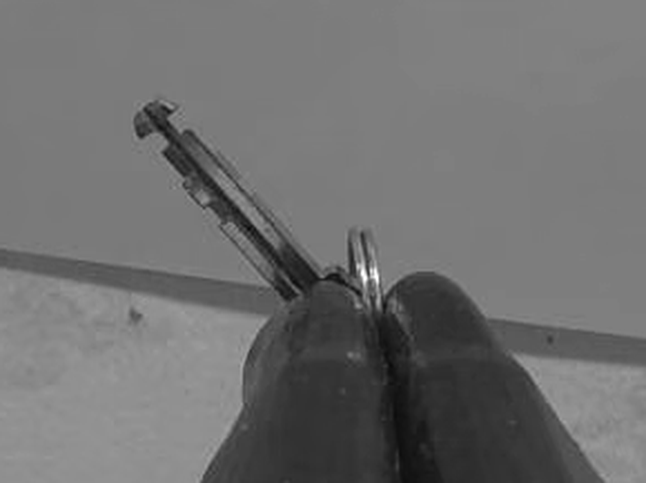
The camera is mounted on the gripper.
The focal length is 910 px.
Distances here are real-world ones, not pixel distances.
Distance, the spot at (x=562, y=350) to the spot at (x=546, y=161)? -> 2.2 inches
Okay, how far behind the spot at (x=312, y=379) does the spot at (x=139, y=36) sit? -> 7.6 inches
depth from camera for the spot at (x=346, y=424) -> 2.6 inches
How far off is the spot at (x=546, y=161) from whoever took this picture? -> 9.6 inches
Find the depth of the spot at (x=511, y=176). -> 9.8 inches
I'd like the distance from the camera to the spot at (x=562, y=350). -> 10.3 inches
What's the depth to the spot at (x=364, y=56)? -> 9.8 inches
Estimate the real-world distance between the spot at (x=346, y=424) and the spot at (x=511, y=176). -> 7.5 inches
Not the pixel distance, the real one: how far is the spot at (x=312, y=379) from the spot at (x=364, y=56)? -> 7.4 inches
